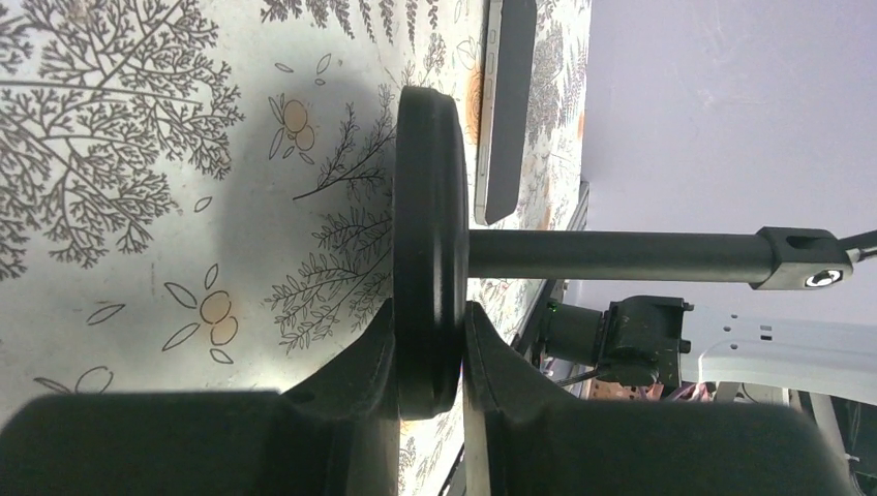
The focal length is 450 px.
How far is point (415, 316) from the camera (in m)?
0.107
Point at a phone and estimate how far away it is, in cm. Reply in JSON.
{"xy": [507, 71], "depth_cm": 27.3}
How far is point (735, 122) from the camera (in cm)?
60.5
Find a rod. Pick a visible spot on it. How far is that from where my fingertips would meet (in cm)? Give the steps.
Where the fingertips would meet: pixel (434, 308), depth ≈ 14.9 cm
Rod: pixel (595, 255), depth ≈ 15.7 cm
Forward = object depth − fingertip depth = 15.7 − 14.9 = 0.8 cm
Right of the fingertips ≈ 5.7 cm
Down from the fingertips ≈ -1.8 cm
Straight-line distance = √(forward² + right² + down²) = √(0.8² + 5.7² + (-1.8)²) = 6.0 cm
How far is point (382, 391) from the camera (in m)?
0.084
